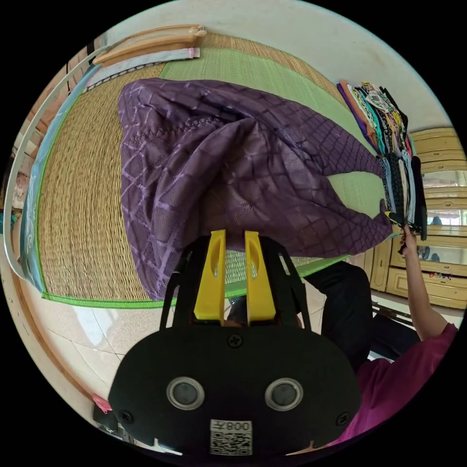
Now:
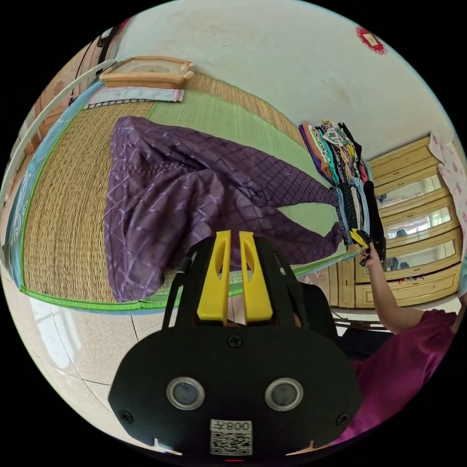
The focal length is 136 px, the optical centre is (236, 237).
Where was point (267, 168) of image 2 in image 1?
[317, 126]
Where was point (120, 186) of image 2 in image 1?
[136, 157]
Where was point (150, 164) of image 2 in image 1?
[173, 122]
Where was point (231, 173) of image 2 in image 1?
[282, 129]
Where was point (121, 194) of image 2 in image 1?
[139, 166]
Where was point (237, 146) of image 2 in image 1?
[279, 99]
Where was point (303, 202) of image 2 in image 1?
[356, 170]
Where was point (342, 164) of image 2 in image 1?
[389, 132]
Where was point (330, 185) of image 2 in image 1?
[376, 153]
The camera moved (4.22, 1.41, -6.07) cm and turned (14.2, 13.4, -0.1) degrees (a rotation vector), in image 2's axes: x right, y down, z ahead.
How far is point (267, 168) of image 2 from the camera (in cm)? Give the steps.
Match in image 1: (317, 126)
Lens distortion: too large to triangulate
Depth by eye ≈ 44.9 cm
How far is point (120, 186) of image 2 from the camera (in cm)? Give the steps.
Match in image 1: (136, 157)
Lens distortion: too large to triangulate
Depth by eye ≈ 19.5 cm
